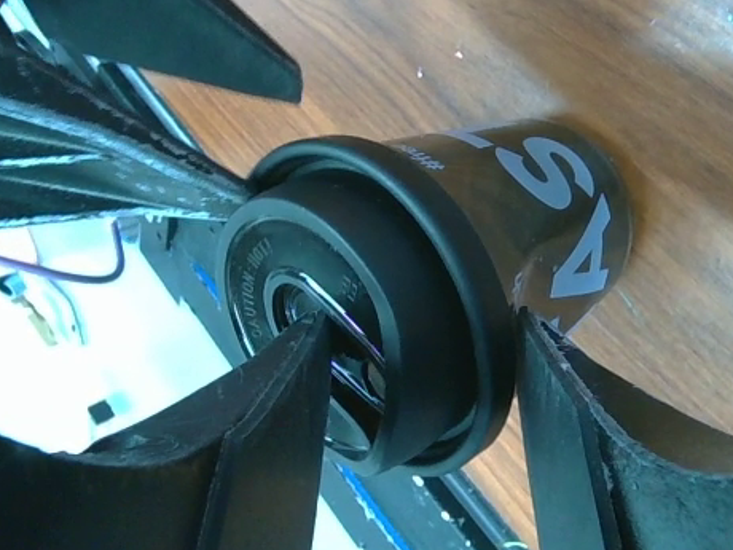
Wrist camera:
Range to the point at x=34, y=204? 163 millimeters.
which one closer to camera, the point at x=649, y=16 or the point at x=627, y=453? The point at x=627, y=453.
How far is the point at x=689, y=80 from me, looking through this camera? 162 millimeters.
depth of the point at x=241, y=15 162 millimeters.
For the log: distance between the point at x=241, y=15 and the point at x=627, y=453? 143 millimeters.
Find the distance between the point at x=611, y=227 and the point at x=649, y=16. 60 millimeters.
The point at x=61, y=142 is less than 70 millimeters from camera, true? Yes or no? No.
